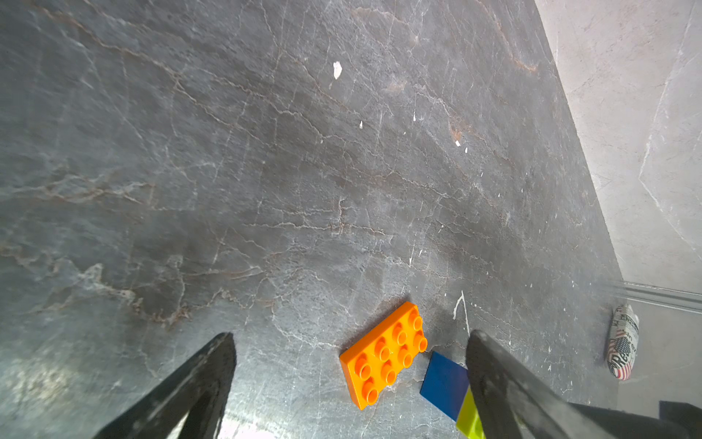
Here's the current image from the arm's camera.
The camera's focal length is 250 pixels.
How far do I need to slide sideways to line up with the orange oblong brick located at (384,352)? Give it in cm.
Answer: Roughly 2.2 cm right for the orange oblong brick located at (384,352).
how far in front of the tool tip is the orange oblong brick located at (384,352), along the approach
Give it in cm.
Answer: That'd be 3.8 cm.
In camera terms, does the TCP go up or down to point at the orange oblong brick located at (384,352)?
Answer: I'd say down.
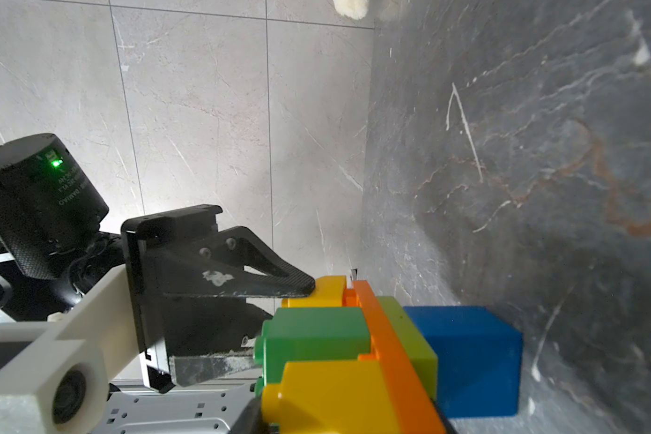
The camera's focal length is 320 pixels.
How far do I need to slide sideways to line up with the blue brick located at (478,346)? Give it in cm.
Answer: Roughly 5.0 cm right for the blue brick located at (478,346).
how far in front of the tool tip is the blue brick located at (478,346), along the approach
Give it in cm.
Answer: That'd be 3.0 cm.
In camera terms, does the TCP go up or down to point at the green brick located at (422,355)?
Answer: I'd say up.
